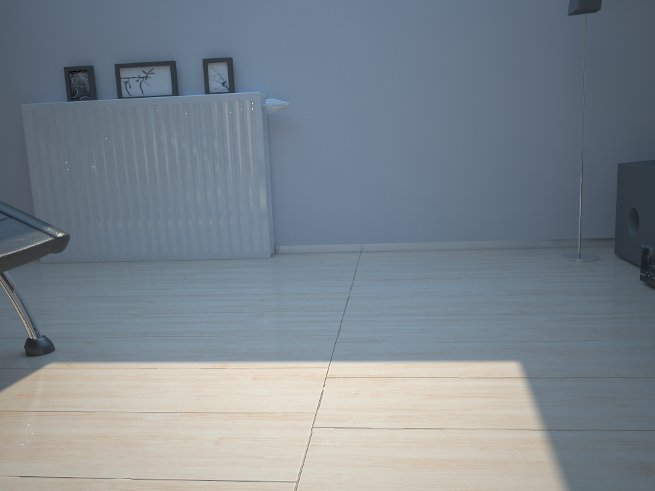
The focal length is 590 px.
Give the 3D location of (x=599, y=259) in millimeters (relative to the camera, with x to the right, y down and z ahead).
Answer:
(1182, 61, 2575)

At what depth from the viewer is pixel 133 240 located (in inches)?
117

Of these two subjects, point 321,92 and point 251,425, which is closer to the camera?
point 251,425

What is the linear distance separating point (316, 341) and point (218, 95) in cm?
159

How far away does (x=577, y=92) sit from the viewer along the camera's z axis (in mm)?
2763

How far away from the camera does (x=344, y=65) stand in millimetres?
2851

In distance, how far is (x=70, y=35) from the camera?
2.97 metres

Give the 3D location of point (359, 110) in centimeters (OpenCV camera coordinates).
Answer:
(15, -65, 288)

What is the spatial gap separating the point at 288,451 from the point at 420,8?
231cm

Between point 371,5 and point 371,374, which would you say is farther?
point 371,5

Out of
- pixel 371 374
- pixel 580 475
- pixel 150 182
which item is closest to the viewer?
pixel 580 475

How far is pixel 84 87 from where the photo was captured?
117 inches

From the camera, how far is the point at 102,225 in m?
2.99

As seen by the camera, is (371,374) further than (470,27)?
No

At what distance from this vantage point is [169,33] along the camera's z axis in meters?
2.91

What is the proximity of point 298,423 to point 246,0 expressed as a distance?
2287 millimetres

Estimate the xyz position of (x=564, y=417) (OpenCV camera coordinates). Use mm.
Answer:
(459, 334, 1150)

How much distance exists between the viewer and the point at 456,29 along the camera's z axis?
9.09 feet

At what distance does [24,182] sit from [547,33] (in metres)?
2.71

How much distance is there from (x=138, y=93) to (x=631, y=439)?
263cm

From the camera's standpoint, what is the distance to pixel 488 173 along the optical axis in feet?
9.41

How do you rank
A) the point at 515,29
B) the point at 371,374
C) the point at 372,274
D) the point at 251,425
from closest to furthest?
1. the point at 251,425
2. the point at 371,374
3. the point at 372,274
4. the point at 515,29

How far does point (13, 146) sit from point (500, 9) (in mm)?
2519
